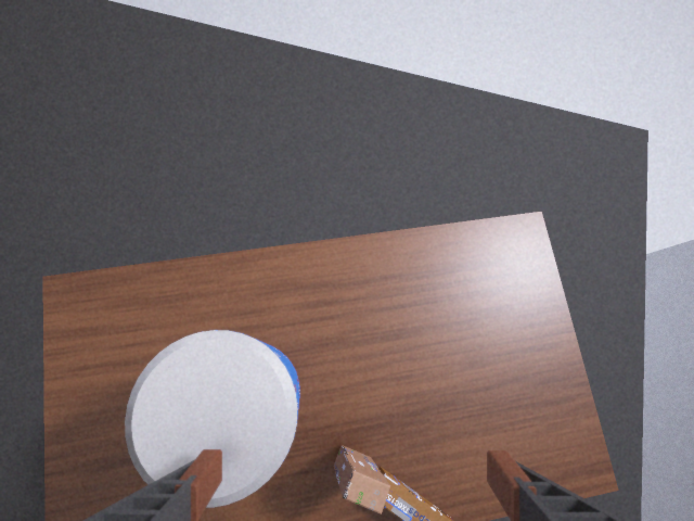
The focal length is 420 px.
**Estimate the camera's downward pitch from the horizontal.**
75 deg

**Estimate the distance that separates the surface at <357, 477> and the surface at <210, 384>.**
9.7 cm

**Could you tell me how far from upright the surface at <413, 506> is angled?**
90 deg

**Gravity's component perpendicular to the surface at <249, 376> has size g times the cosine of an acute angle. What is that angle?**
0 deg

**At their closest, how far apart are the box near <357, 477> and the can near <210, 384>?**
3.7 cm

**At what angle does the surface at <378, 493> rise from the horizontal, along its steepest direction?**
0 deg

